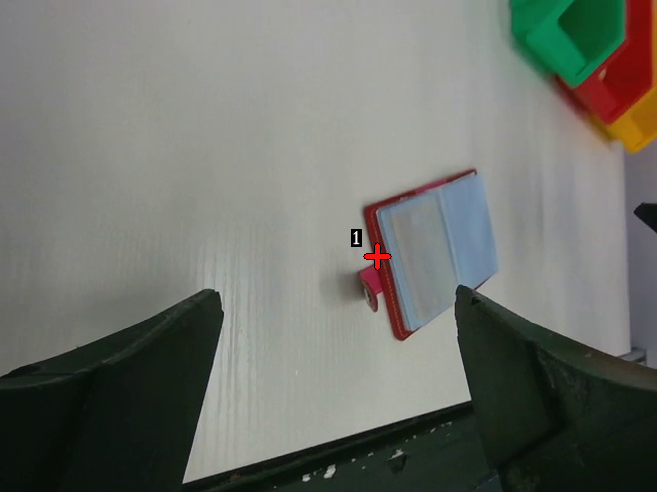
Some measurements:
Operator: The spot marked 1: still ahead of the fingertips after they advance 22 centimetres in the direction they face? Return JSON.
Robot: {"answer": false}
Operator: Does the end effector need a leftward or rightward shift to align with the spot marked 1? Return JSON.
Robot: {"answer": "right"}
